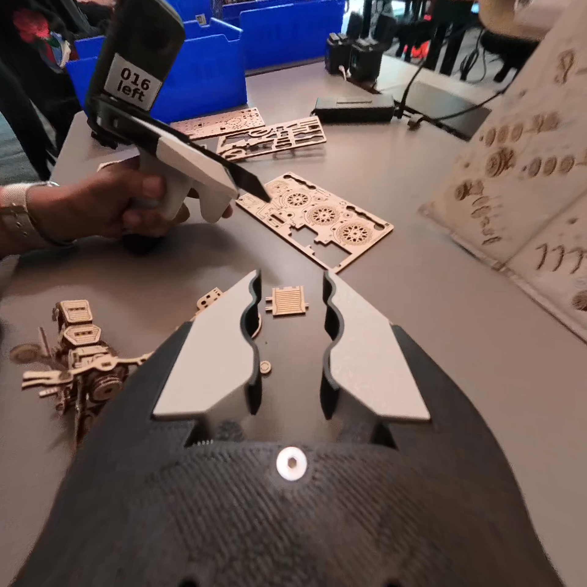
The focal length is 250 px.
How much larger is the depth of the point at (194, 205) than that of the point at (242, 381)? (Unit: centimeters)
=> 23.3 cm
Quick one: how much further out is the point at (137, 337) than the point at (503, 364)? (Unit: centimeters)
=> 3.4 cm
What is the depth value of the point at (436, 361)? (Unit: centimeters)
=> 17.2 cm
